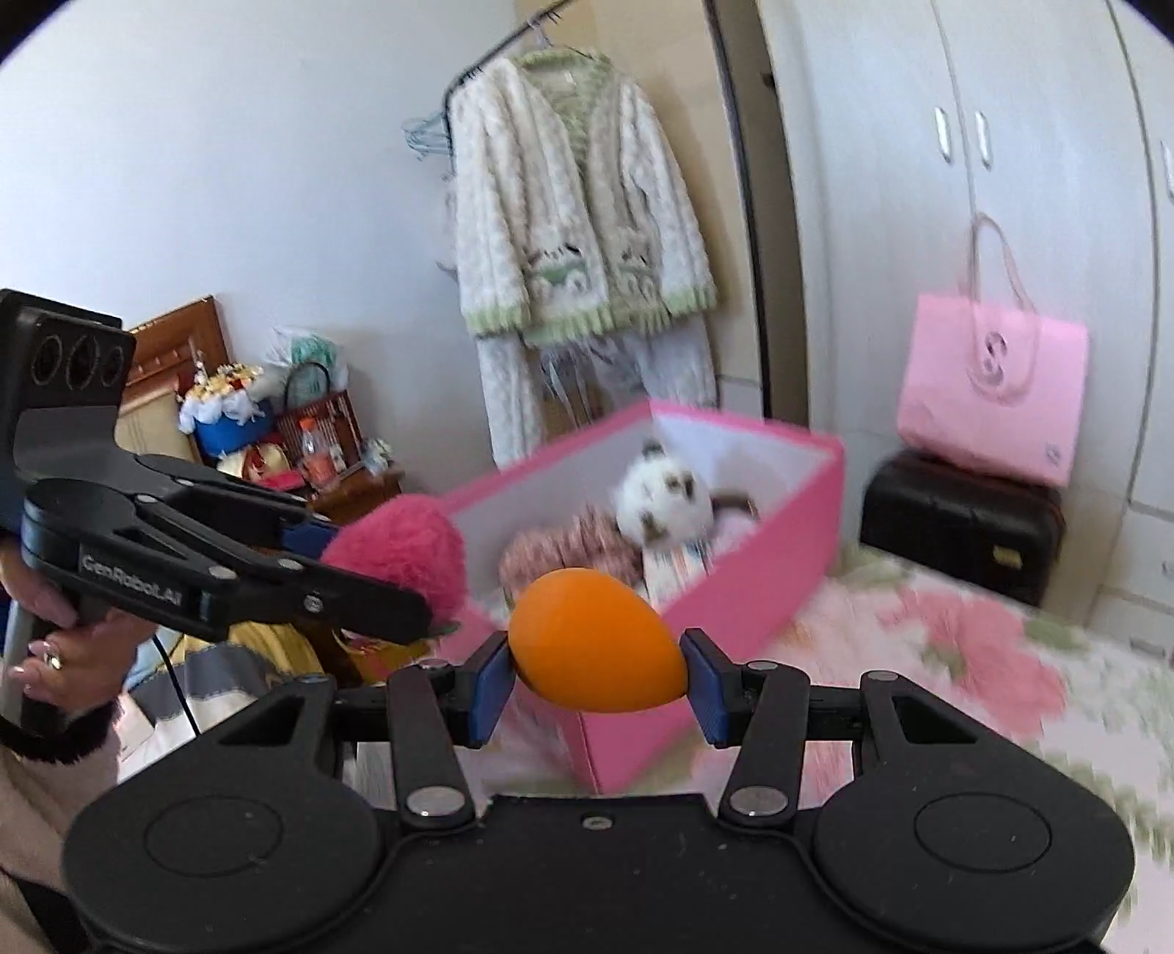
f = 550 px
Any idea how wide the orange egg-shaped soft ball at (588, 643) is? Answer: 4.2 centimetres
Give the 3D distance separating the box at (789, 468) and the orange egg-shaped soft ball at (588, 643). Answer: 34.6 centimetres
